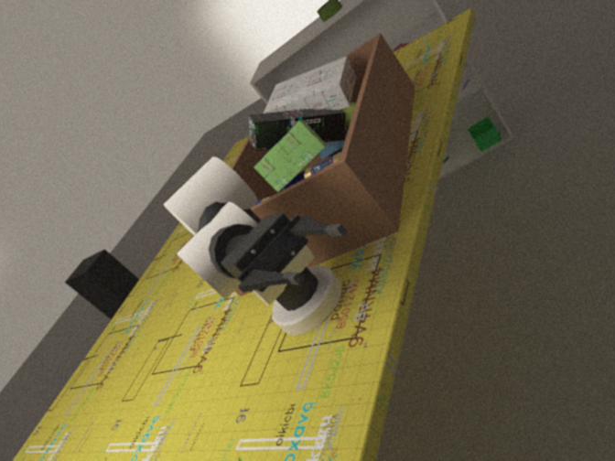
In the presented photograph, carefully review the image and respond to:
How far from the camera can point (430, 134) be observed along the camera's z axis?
3.688 feet

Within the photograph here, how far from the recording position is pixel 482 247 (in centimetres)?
194.8

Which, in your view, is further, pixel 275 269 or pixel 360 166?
pixel 360 166

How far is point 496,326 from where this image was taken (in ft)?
5.386

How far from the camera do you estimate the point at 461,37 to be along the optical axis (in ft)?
4.666

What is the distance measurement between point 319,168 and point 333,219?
0.131 m

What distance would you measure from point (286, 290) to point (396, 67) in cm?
72.1

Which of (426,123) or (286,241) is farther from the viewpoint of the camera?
(426,123)

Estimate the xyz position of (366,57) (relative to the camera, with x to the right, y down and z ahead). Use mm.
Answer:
(152, -447, 1339)

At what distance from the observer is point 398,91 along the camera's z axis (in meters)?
1.243

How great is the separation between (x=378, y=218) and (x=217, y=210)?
29.3 cm

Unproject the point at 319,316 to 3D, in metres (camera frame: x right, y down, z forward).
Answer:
(0.021, 0.143, 0.866)

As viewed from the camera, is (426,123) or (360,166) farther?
(426,123)

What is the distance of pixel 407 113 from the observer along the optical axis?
1.233 m

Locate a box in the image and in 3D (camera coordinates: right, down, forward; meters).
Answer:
(290,155), at (-0.035, -0.156, 1.084)

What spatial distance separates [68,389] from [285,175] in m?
0.856

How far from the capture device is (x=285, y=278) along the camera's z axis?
0.510 meters

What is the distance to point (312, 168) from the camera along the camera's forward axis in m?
1.038
